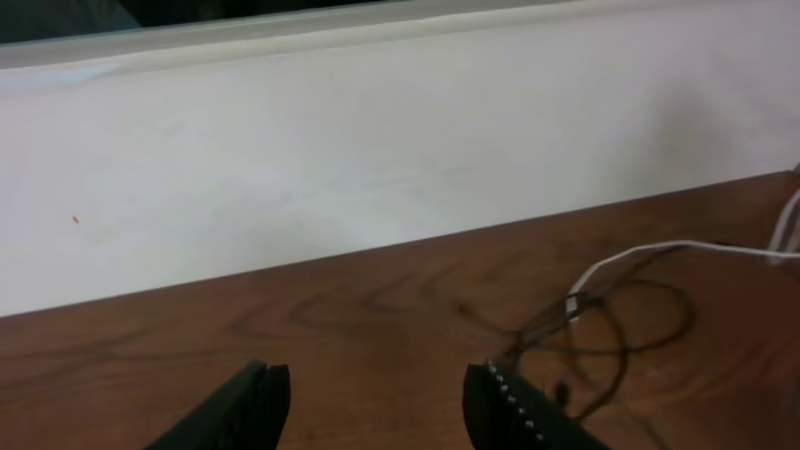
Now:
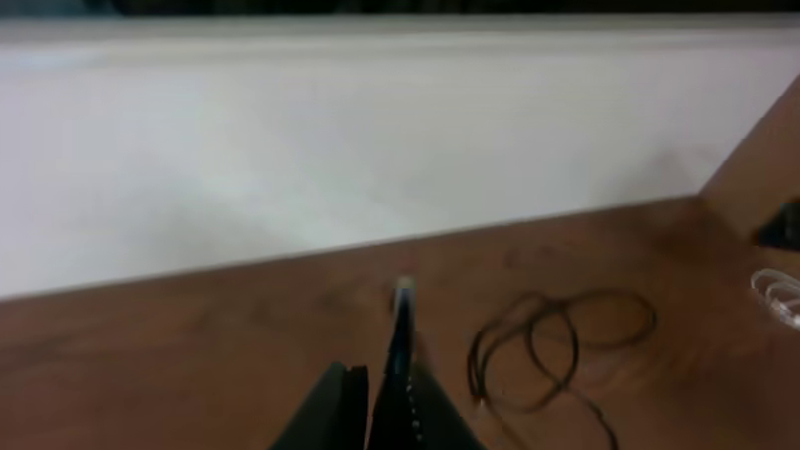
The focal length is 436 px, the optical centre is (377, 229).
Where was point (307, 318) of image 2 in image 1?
[345, 318]
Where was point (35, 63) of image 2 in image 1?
[65, 74]
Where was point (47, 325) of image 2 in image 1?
[100, 327]
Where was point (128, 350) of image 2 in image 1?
[172, 351]
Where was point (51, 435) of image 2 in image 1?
[100, 433]
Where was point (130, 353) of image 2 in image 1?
[173, 354]
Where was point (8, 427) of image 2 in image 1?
[64, 424]
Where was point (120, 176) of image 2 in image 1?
[154, 181]
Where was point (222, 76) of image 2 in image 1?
[239, 73]
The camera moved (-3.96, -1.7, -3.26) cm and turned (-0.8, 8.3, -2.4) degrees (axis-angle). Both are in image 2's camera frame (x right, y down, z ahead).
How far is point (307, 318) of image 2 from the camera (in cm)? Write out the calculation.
In image 1: (345, 318)
Lens distortion: small
With the camera's turn undone = (345, 318) rotated by (0.8, -8.3, 2.4) degrees = (277, 311)
Shift in x = 277 - 307 = -30 px
Pixels from centre = 277 - 377 = -100 px
Depth = (focal length * move right - pixels from centre * move ahead) / shift = (436 * (-3.96) - (-100) * (-3.26)) / (-30) = (-1726.56 - 326) / (-30) = -2052.56 / (-30) = 68.4 cm
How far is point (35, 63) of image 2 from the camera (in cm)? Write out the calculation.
In image 1: (65, 74)
Lens distortion: small
With the camera's turn undone = (65, 74) rotated by (0.8, -8.3, 2.4) degrees = (-36, 31)
Shift in x = -36 - 35 = -71 px
Pixels from centre = -36 - 377 = -413 px
Depth = (focal length * move right - pixels from centre * move ahead) / shift = (436 * (-3.96) - (-413) * (-3.26)) / (-71) = (-1726.56 - 1346.38) / (-71) = -3072.94 / (-71) = 43.3 cm
